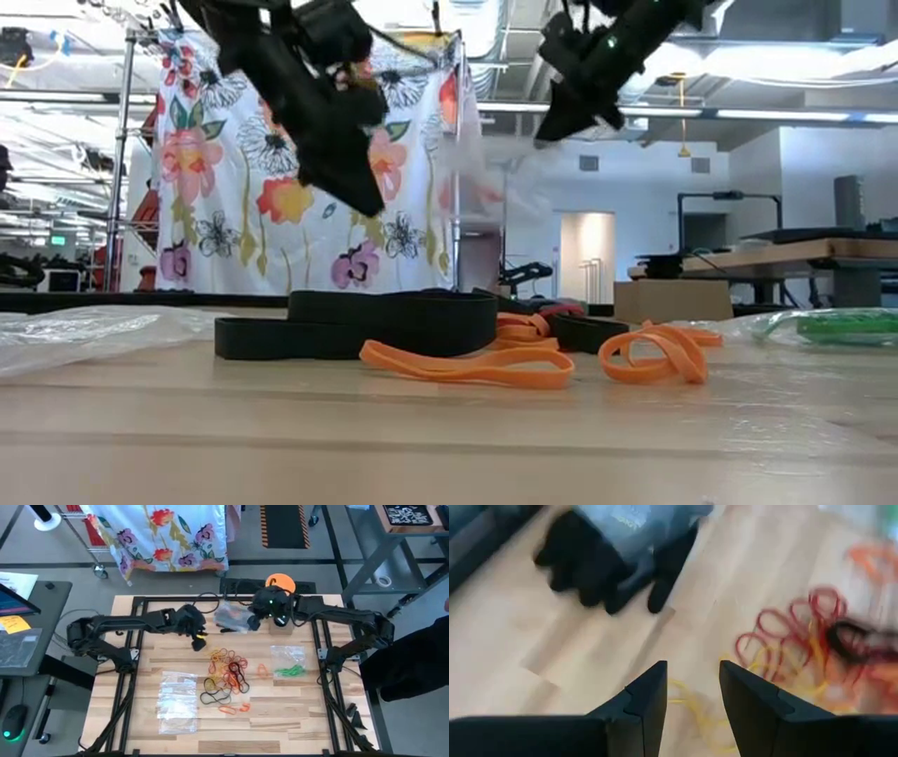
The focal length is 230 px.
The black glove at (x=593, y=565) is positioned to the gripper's left.
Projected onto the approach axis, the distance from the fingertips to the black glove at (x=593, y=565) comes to 0.127 metres.
